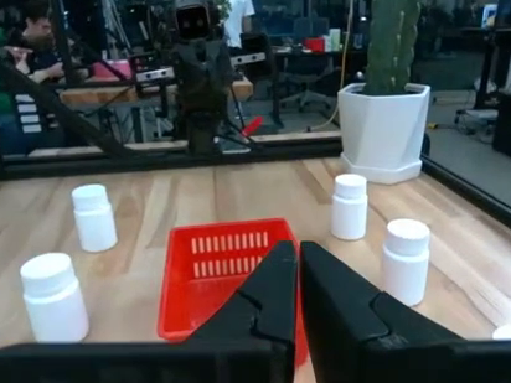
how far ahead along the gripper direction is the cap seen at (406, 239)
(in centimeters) 21 cm along the approach axis.
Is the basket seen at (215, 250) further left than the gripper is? yes
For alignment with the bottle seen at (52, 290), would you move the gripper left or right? Easy: left.
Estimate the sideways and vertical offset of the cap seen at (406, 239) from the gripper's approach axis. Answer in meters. It's 0.11 m right and 0.10 m down in the gripper's frame.
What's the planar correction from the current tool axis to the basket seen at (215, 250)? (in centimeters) Shift 6 cm left and 14 cm down.
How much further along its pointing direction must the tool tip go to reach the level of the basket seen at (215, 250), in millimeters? Close to 258 mm.
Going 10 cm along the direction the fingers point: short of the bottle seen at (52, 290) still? yes
